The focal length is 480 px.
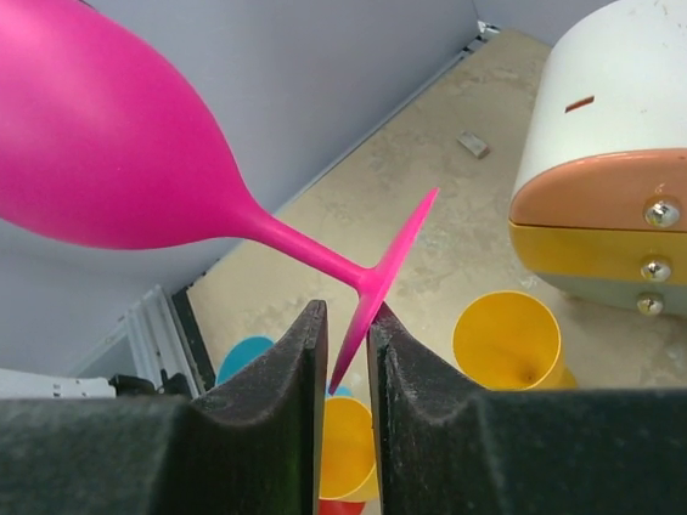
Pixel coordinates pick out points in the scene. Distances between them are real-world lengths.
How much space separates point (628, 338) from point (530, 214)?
20.3 cm

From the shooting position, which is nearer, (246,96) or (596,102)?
(596,102)

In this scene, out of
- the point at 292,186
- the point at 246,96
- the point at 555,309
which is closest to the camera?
the point at 555,309

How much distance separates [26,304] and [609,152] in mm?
814

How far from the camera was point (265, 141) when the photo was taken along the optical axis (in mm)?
771

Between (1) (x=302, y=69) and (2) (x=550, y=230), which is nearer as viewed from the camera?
(2) (x=550, y=230)

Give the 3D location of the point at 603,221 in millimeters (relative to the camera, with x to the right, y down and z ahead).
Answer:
(198, -27, 357)

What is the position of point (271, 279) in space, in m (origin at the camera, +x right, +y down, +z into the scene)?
(-0.112, 0.035, 0.751)

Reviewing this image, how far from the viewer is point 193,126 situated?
0.514 feet

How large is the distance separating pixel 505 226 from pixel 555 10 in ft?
1.074

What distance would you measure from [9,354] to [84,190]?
2.648 feet

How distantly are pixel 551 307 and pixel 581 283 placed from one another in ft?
0.284

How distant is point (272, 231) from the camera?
16.2cm

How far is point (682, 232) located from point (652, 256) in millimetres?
36

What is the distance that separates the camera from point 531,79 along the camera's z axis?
0.700 meters

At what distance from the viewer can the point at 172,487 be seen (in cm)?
3.2

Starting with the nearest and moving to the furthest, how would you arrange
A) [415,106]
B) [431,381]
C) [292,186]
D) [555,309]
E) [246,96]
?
[431,381]
[555,309]
[246,96]
[415,106]
[292,186]

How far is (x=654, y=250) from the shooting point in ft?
1.184

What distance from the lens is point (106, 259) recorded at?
0.768 meters

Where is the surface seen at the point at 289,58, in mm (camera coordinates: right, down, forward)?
(-80, -298, 711)

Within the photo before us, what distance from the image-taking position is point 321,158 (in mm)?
843

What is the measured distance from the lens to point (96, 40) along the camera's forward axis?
146 millimetres

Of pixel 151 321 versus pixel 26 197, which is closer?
pixel 26 197
